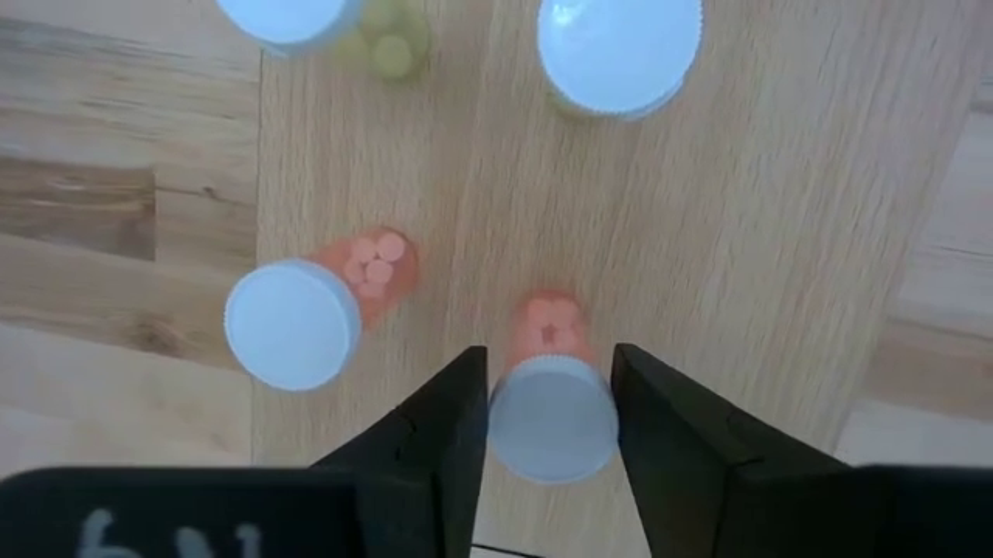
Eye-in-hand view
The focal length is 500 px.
Operator: Please report the distance between the lens and the small pink bottle at x=546, y=406. Give it in cm.
Robot: approximately 10 cm
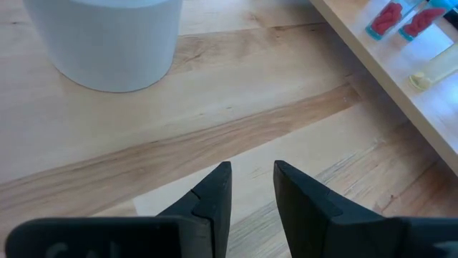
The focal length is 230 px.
Operator: Please report the distance between the lens and the white plant pot at x=107, y=43. Give it in cm.
Robot: approximately 13 cm
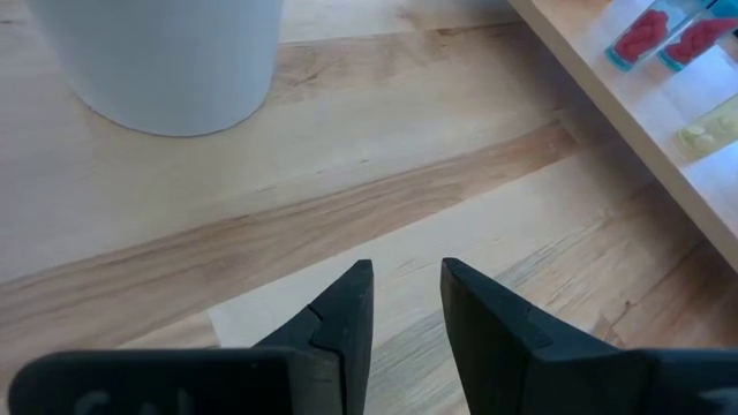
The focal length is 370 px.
Operator: Please report the distance between the lens and the plant pot at x=173, y=58. Give it in cm.
Robot: approximately 13 cm
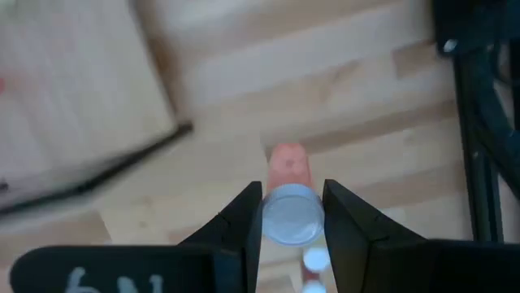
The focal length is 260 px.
Operator: Please report the distance between the lens and the small pink bottle at x=290, y=203. Give it in cm.
Robot: approximately 9 cm
